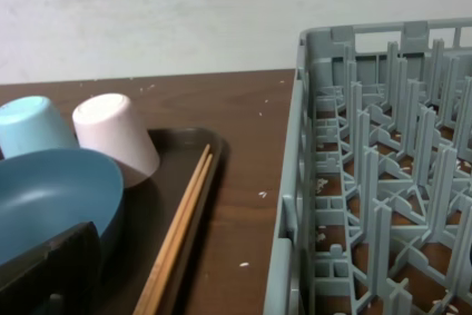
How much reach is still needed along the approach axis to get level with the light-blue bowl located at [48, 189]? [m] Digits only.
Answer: 0.225
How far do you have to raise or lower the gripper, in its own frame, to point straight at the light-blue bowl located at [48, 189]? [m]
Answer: 0.143 down
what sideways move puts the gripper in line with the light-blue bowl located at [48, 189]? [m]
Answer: 0.243 left
